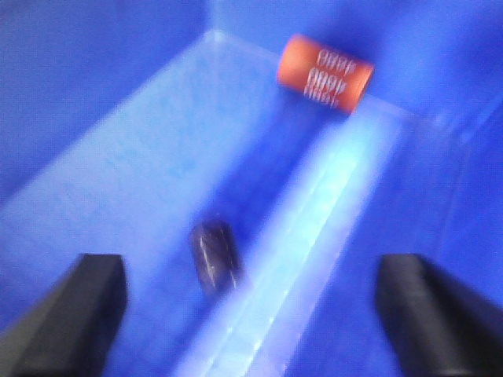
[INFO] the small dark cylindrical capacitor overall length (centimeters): 5.8
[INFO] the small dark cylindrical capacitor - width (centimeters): 3.3
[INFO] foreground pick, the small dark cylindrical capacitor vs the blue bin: small dark cylindrical capacitor
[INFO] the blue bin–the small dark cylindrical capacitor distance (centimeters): 12.9
